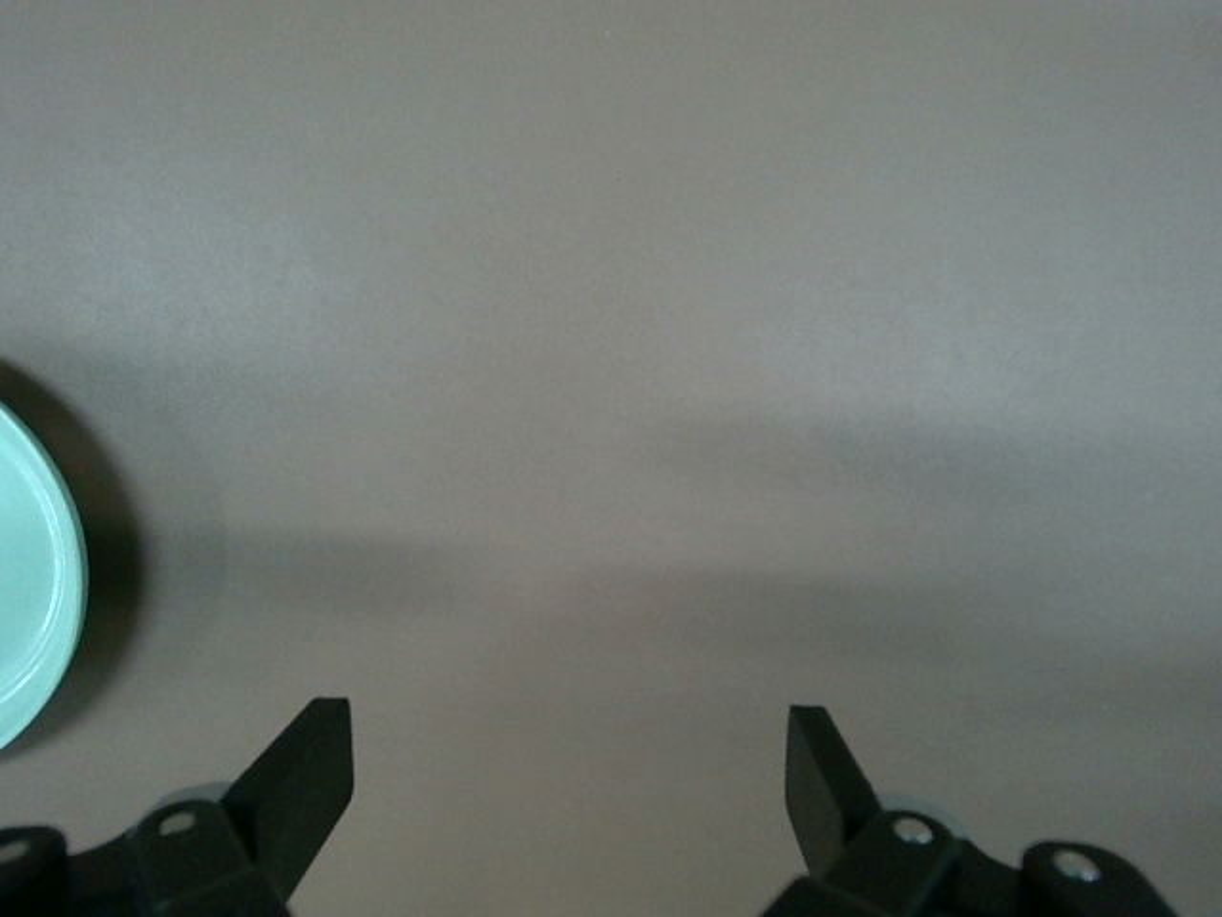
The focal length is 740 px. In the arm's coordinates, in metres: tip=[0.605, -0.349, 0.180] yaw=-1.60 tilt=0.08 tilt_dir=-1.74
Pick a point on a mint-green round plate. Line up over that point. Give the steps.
Mint-green round plate: at (41, 524)
Where the gripper would land: (563, 562)
Offset right in the picture ≈ -0.227 m
Offset up in the picture ≈ 0.026 m
Picture right, in the arm's axes = (cos(yaw), sin(yaw)) = (cos(-1.60), sin(-1.60)) = (-0.029, -1.000)
Picture up, in the arm's axes = (-sin(yaw), cos(yaw)) = (1.000, -0.029)
Move = offset right · picture right + offset up · picture up = -0.227 · (-0.029, -1.000) + 0.026 · (1.000, -0.029) = (0.033, 0.226) m
Target = tip + move = (0.605, -0.349) + (0.033, 0.226) = (0.638, -0.123) m
Length of the move = √(0.033² + 0.226²) = 0.228 m
Lined up to begin with (within 0.02 m)? 0.228 ≥ 0.02, so no
